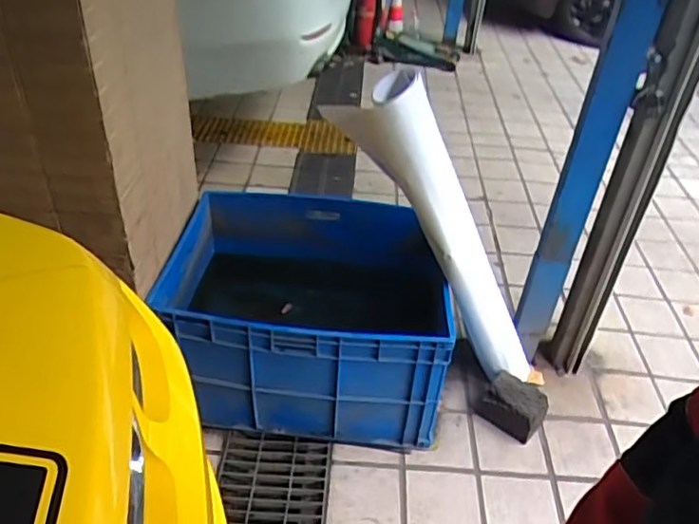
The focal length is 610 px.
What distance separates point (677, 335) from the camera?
2.354 metres

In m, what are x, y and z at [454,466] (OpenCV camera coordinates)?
(0.307, 0.599, 1.795)

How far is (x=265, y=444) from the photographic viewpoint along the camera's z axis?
1.855m

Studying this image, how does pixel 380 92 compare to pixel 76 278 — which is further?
pixel 380 92

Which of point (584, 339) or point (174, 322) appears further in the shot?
point (584, 339)

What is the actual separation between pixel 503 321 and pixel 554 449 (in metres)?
0.418

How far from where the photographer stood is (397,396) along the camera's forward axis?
1686 mm

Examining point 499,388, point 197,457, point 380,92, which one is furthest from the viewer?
point 499,388

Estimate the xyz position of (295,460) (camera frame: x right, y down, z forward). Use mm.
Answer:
(-159, 589, 1815)

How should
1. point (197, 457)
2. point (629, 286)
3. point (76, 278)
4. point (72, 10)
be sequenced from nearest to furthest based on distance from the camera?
1. point (76, 278)
2. point (197, 457)
3. point (72, 10)
4. point (629, 286)

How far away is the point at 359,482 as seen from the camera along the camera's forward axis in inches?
68.97

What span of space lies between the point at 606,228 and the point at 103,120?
4.523ft

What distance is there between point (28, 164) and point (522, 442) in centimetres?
152.8

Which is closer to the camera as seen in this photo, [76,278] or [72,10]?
[76,278]

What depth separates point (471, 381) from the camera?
203.4cm

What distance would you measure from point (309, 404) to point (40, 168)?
928mm

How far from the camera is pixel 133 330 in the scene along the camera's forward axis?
0.902 metres

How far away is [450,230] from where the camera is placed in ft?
5.636

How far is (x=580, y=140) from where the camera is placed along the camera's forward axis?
1596mm

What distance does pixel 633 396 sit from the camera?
205.4 cm

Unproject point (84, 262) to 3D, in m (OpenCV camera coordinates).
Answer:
(-0.359, 0.001, 0.829)

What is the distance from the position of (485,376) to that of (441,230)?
0.551 metres

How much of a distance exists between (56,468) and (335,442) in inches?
52.90
